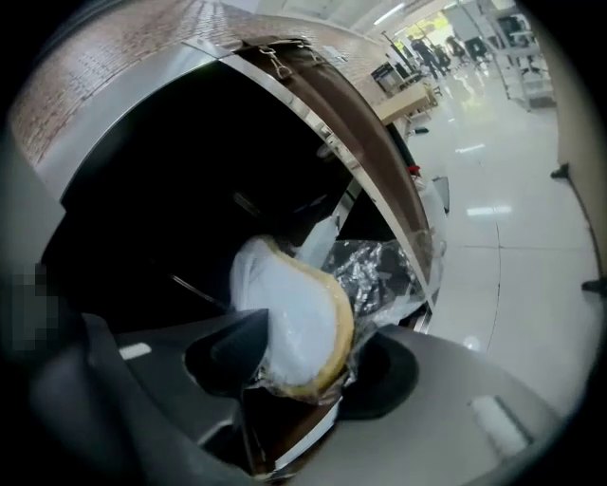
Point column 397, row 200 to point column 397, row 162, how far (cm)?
10.2
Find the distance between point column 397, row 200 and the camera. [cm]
29.7
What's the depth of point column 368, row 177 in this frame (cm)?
17.2
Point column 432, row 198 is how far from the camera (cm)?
52.6
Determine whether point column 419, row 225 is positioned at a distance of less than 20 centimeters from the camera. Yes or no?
No
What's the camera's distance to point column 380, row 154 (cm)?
26.0
